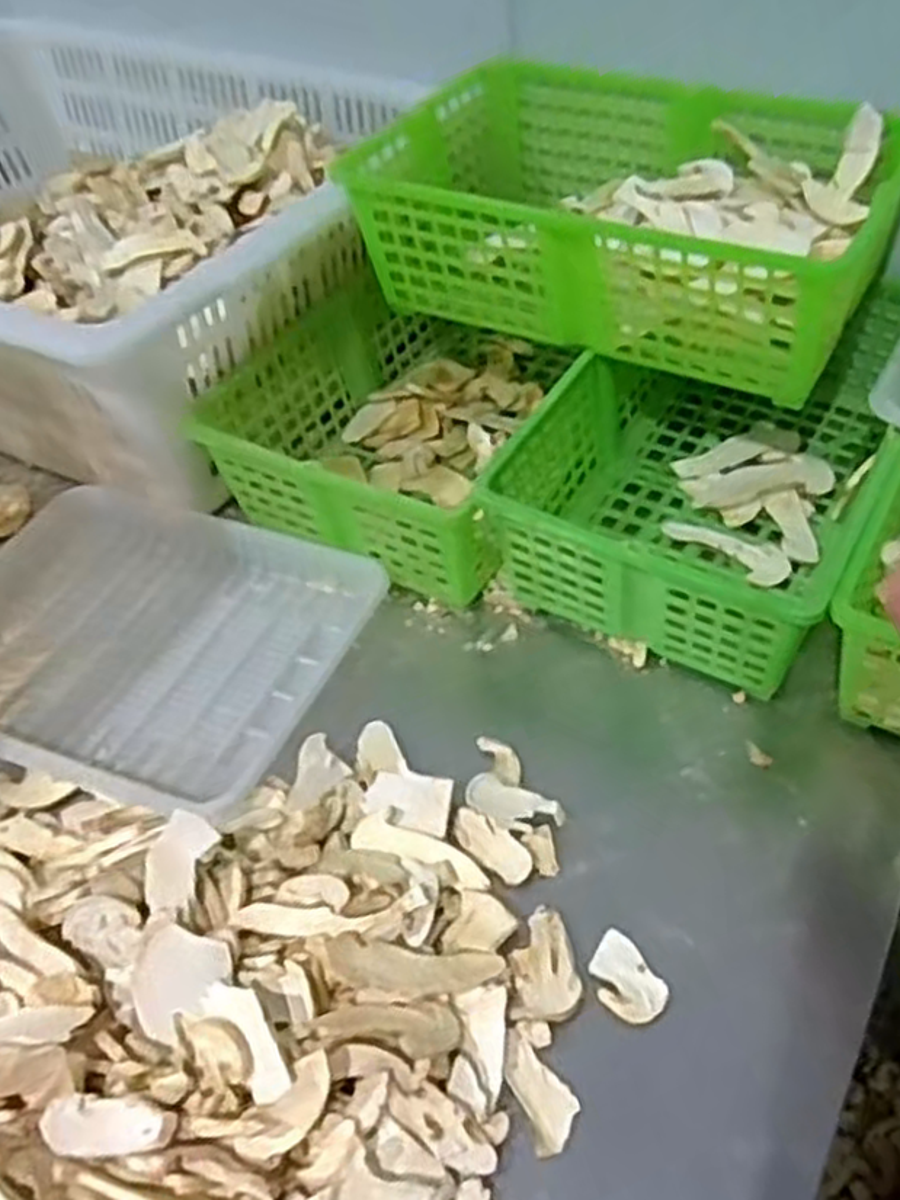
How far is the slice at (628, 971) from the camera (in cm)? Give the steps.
Edges: (598, 943), (657, 1018)
Real span: about 4.6 cm
Span in the image = sqrt((657 - 598)^2 + (1018 - 943)^2) = 95 px
Focal length: about 980 px
Distance from the camera = focal length * real span / span in the image = 980 * 4.6 / 95 = 47.5 cm
